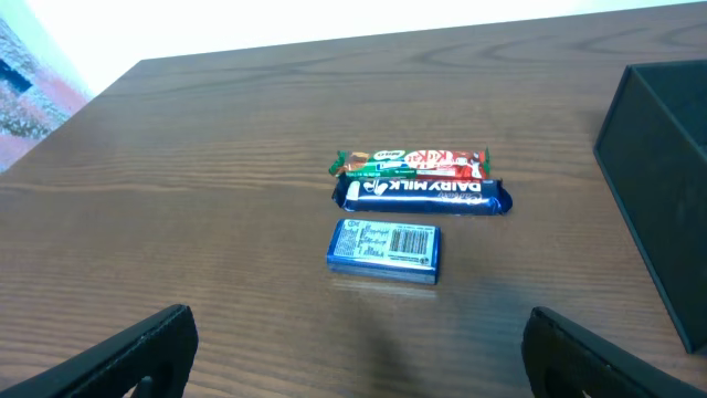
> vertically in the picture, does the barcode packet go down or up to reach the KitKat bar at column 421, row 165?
Up.
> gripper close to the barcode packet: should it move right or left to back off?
Left.
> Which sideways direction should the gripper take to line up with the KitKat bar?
Right.
